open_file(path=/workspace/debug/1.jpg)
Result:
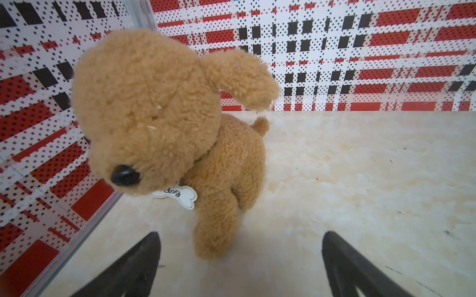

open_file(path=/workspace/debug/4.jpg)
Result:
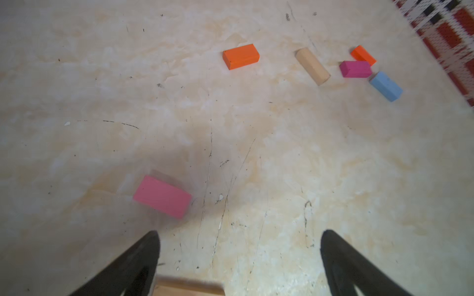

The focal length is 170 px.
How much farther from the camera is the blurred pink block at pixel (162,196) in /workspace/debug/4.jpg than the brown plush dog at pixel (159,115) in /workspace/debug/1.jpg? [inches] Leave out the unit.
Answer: 3.5
